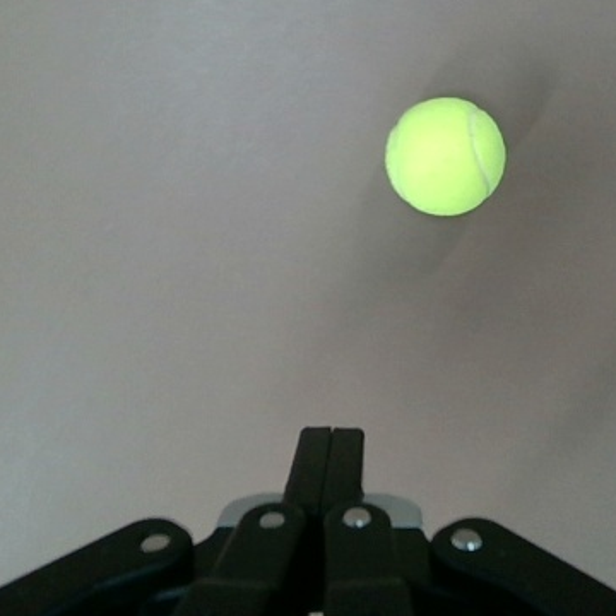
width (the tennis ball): 6.4 centimetres.
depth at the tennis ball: 33.7 centimetres.
